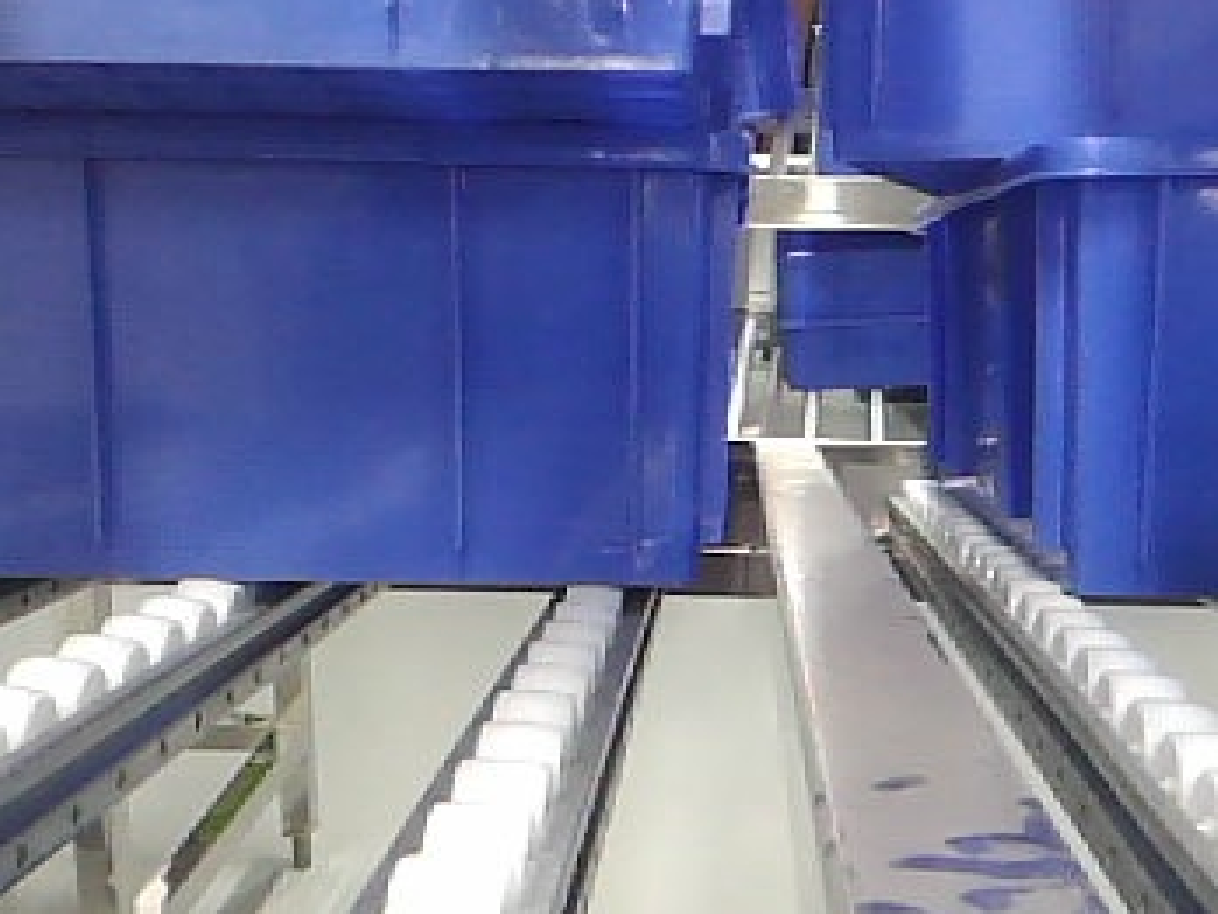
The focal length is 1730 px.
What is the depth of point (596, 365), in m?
0.656
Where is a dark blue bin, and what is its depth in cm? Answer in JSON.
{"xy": [243, 348], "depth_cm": 65.0}
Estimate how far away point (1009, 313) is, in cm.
79.9
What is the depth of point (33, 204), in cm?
64.4
